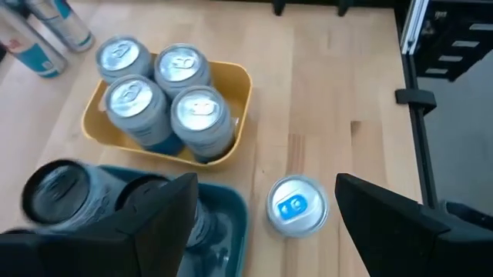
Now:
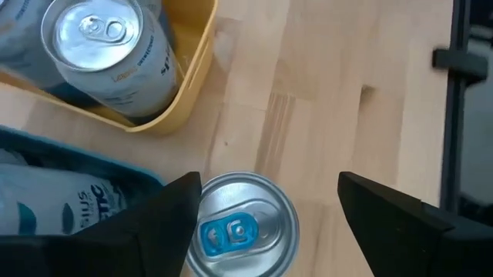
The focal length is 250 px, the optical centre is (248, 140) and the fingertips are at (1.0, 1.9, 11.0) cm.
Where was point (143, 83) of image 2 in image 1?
[221, 135]
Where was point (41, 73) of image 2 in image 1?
[154, 136]
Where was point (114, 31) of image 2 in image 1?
[207, 108]
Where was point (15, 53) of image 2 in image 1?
[148, 126]
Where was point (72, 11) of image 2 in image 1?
[185, 101]
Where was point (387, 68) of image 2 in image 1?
[366, 107]
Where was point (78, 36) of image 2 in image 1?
[188, 113]
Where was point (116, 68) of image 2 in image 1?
[211, 128]
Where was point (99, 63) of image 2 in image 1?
[201, 126]
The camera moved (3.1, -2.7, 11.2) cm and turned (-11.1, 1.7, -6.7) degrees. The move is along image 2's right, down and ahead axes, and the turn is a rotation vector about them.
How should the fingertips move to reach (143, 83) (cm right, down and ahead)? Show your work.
Match in image 1: (221, 135)
Lens distortion: small
Corrected for the turn = (221, 135) rotated by (11.1, -1.7, 6.7) degrees = (216, 82)
Parallax in x = 216 - 143 = 73 px
Pixels from centre = 216 - 248 = -32 px
Depth = (focal length * move right - pixels from centre * move ahead) / parallax = (250 * 3.1 - (-32) * 11.2) / 73 = (775 - (-358.4)) / 73 = 1133.4 / 73 = 15.5 cm
Right of the camera = (x - centre x) * depth / focal length = (143 - 248) * 15.5 / 250 = -6.5 cm
Down from the camera = (y - centre y) * depth / focal length = (83 - 140) * 15.5 / 250 = -3.5 cm
From the fingertips = (right, down, depth) - fingertips = (-6.5, -3.5, 15.5) - (1.0, 1.9, 11.0) = (-7.5, -5.4, 4.5) cm
If I closed now, would that point be between the fingertips? no
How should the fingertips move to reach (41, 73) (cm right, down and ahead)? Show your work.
Match in image 1: (154, 136)
Lens distortion: small
Corrected for the turn = (154, 136) rotated by (11.1, -1.7, 6.7) degrees = (147, 75)
Parallax in x = 147 - 41 = 106 px
Pixels from centre = 147 - 248 = -101 px
Depth = (focal length * move right - pixels from centre * move ahead) / parallax = (250 * 3.1 - (-101) * 11.2) / 106 = (775 - (-1131.2)) / 106 = 1906.2 / 106 = 18.0 cm
Right of the camera ~ -15.1 cm
Down from the camera ~ -4.9 cm
From the fingertips = (right, down, depth) - fingertips = (-15.1, -4.9, 18.0) - (1.0, 1.9, 11.0) = (-16.1, -6.8, 7.0) cm
If I closed now, would that point be between the fingertips? no
